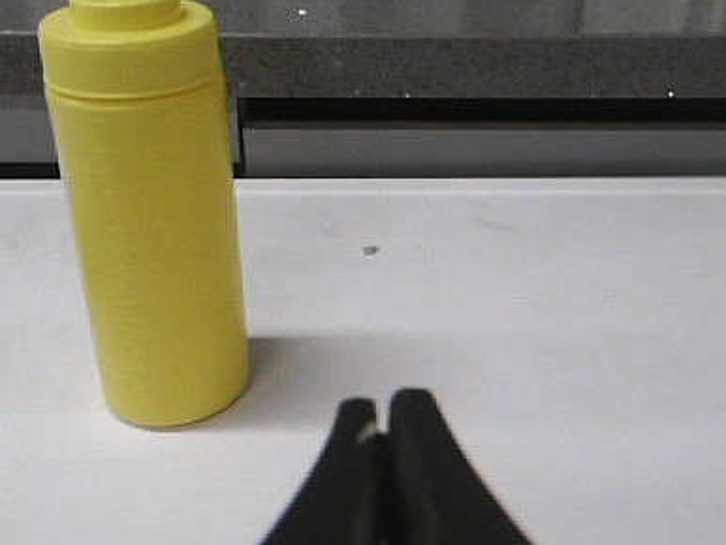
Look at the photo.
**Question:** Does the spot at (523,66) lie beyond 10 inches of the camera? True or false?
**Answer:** True.

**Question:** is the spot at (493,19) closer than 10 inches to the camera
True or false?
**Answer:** False.

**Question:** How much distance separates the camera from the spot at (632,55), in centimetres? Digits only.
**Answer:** 53.6

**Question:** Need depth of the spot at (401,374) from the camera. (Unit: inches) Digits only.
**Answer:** 16.4

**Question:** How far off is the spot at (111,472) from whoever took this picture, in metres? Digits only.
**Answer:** 0.365

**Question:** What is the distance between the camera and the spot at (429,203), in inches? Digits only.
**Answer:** 22.0

